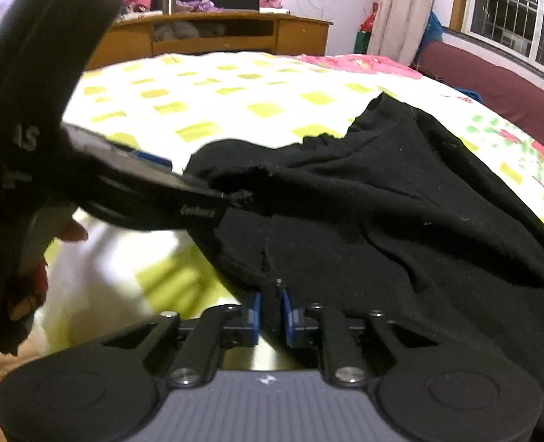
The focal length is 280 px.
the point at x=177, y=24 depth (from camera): 38 in.
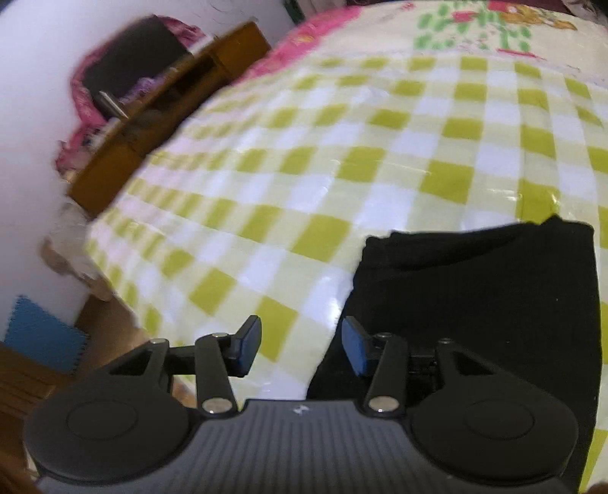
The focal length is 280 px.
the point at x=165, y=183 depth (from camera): 24 in.
